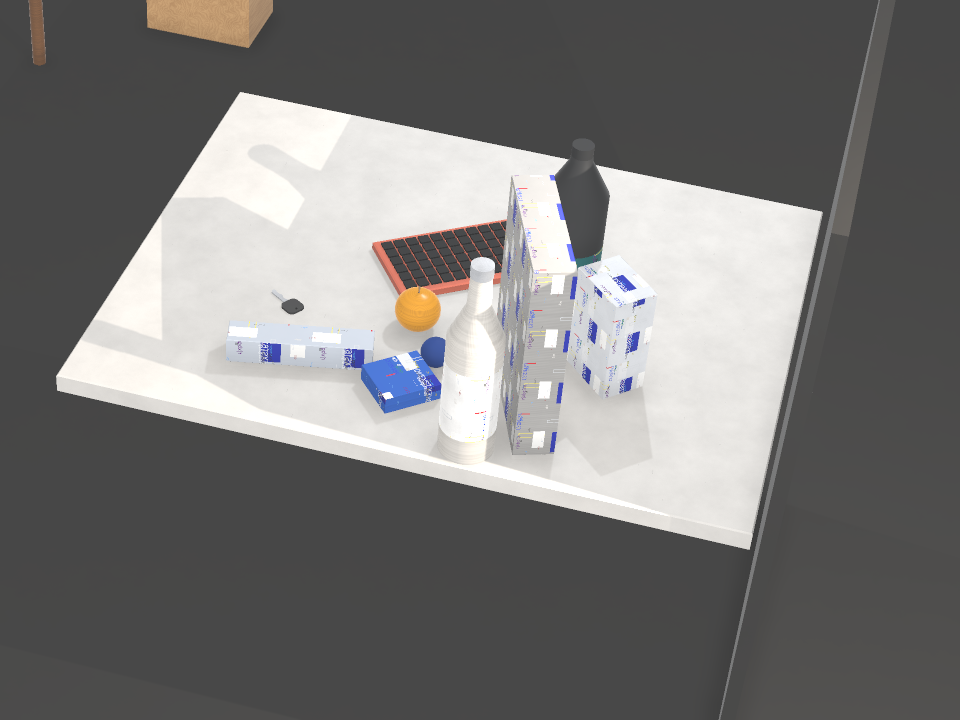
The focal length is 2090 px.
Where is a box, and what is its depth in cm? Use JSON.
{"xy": [299, 345], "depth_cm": 283.0}
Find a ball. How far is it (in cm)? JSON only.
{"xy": [433, 352], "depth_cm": 284.4}
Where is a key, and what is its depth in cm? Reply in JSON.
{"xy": [289, 304], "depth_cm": 295.0}
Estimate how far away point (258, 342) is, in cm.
282.8
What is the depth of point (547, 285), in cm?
256.9
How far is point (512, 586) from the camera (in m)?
3.427
